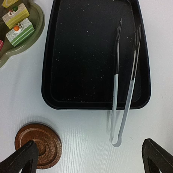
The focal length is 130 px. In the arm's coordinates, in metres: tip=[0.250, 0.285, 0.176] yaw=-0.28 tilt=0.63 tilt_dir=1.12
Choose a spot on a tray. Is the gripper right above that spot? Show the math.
Tray: pixel (49, 68)
Going straight down, the gripper lands at: (80, 120)
Error right in the image: about -0.067 m
Error up in the image: about 0.113 m
Image right, in the arm's axes = (cos(yaw), sin(yaw)) = (cos(-0.28), sin(-0.28)) = (0.961, -0.276)
Image up, in the arm's axes = (-sin(yaw), cos(yaw)) = (0.276, 0.961)
Move = error right * image right + error up * image up = -0.067 * (0.961, -0.276) + 0.113 * (0.276, 0.961) = (-0.033, 0.127) m
New position = tip + move = (0.250, 0.285) + (-0.033, 0.127) = (0.217, 0.412) m
Distance to move = sqrt((-0.033)^2 + 0.127^2) = 0.131 m
Lined up (within 0.02 m)? 0.131 >= 0.02, so no
